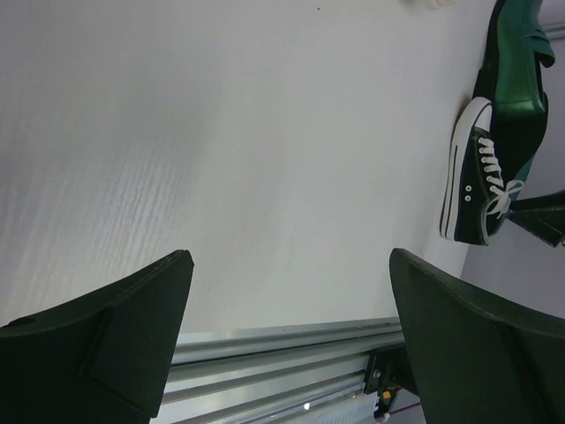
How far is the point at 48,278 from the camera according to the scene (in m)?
0.207

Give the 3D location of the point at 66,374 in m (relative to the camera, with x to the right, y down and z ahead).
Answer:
(-0.044, 0.032, 0.068)

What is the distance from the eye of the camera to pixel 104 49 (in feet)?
0.666

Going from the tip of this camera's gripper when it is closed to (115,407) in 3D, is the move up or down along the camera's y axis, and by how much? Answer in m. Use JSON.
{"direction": "down", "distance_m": 0.030}

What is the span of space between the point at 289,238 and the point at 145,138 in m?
0.172

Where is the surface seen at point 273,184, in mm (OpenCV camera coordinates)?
(-13, -26, 320)

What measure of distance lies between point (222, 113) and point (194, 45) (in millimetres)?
51

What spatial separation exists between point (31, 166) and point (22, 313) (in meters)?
0.087

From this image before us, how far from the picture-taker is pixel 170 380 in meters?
0.282

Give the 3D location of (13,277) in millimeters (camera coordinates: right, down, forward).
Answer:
(-156, 37, 194)

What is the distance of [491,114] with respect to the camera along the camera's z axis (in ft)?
1.945

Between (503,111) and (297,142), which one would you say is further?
(503,111)

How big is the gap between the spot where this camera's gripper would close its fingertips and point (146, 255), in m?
0.142

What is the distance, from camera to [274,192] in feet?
1.059

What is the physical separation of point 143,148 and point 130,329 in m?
0.165

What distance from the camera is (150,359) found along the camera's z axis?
0.350 feet

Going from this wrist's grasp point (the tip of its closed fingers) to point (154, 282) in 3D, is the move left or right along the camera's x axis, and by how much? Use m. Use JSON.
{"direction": "left", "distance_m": 0.043}

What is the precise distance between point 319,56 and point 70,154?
9.21 inches

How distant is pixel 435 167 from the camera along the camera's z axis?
569 millimetres

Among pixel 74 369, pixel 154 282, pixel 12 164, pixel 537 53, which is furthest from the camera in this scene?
pixel 537 53

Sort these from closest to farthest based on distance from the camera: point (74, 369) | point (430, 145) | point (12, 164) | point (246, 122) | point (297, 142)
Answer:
point (74, 369) < point (12, 164) < point (246, 122) < point (297, 142) < point (430, 145)

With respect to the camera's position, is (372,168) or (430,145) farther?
(430,145)

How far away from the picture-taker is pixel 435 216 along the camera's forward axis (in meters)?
0.611

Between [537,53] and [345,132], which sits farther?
[537,53]

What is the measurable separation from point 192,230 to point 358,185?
0.735 feet

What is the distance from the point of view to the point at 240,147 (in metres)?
0.286

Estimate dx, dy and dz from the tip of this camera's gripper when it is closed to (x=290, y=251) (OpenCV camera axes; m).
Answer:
(0.003, 0.021, 0.207)
